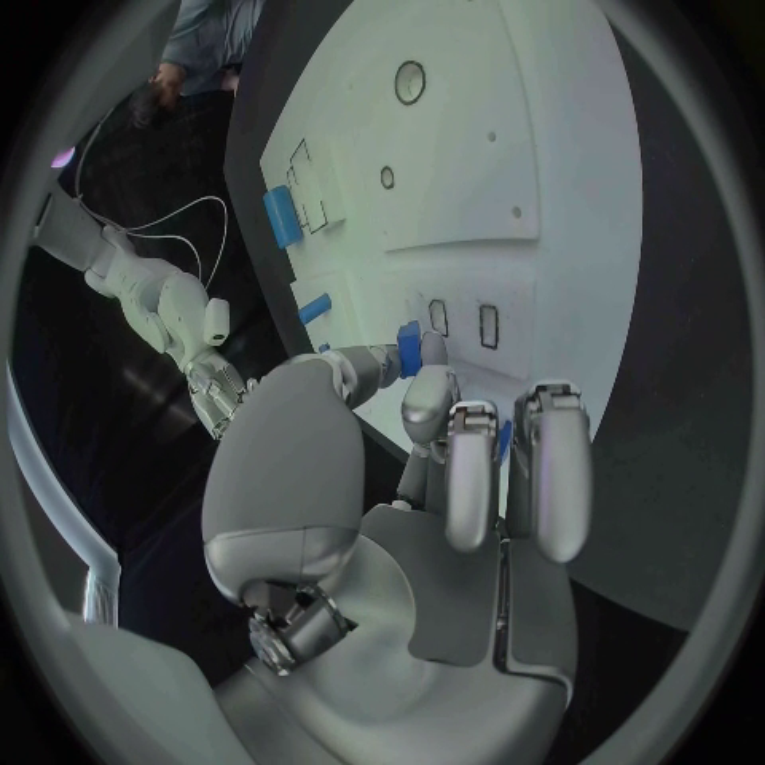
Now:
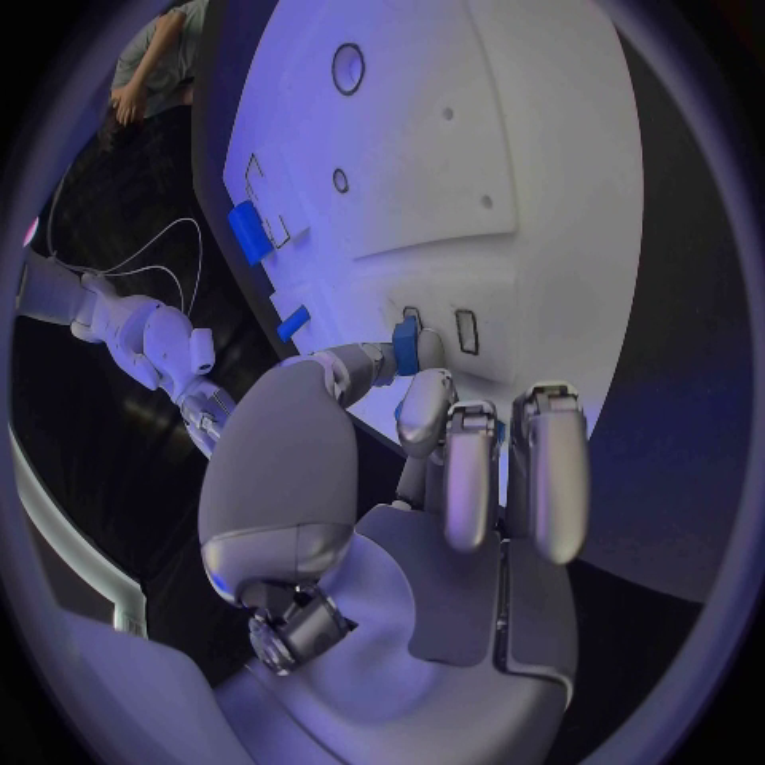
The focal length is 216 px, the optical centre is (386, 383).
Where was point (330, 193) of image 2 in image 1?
[375, 188]
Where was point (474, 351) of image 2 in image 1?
[493, 345]
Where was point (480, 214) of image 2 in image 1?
[510, 221]
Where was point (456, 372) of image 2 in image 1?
[472, 366]
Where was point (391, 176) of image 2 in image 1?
[435, 180]
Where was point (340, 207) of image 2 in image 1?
[382, 202]
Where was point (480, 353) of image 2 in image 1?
[499, 347]
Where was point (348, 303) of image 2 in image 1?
[373, 295]
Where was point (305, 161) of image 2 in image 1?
[353, 156]
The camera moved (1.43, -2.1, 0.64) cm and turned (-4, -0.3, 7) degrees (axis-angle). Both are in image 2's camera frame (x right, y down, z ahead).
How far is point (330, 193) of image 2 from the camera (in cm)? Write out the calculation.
In image 1: (375, 188)
Lens distortion: too large to triangulate
Depth by eye ~ 11.6 cm
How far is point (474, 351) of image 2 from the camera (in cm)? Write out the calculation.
In image 1: (493, 345)
Lens distortion: too large to triangulate
Depth by eye ~ 11.7 cm
